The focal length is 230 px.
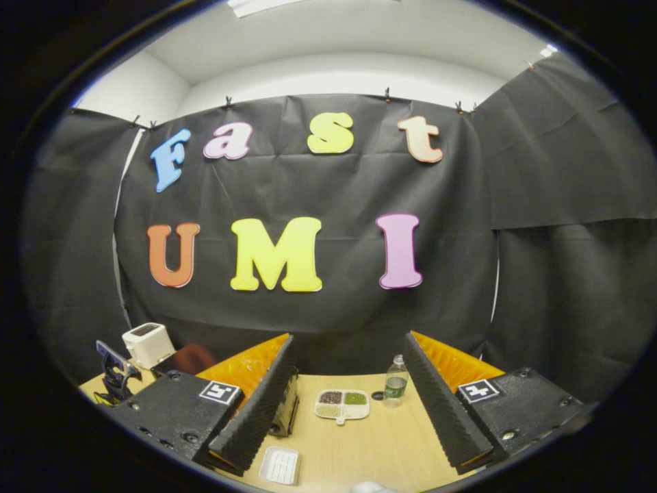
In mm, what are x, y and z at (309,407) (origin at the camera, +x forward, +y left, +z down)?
(461, 65, 516)

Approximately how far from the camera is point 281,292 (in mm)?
717

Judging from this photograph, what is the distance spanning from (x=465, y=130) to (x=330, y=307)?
1.034 metres

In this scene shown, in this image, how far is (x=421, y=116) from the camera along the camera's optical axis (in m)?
0.732

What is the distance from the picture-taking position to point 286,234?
2.415ft

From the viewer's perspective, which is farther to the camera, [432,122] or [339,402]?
[432,122]

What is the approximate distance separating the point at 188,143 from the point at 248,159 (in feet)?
1.207

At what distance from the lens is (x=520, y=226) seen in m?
0.526

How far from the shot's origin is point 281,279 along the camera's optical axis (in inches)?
28.67

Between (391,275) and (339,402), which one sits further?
(391,275)

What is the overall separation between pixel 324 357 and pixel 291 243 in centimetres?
47.1

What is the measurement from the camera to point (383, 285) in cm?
69.9

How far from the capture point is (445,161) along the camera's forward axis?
711 mm

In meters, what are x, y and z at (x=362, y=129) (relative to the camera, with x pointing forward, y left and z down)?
(0.744, -0.125, -0.528)

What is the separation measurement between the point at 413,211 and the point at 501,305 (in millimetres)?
535

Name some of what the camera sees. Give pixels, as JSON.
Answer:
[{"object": "worktop", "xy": [376, 445]}]

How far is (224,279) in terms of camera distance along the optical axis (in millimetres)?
717
